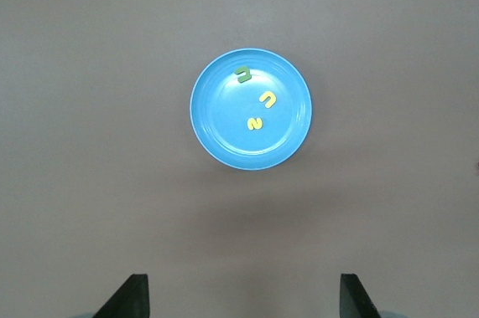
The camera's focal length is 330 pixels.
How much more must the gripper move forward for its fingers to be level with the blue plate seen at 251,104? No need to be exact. 39 centimetres
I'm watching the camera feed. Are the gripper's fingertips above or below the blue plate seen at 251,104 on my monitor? below
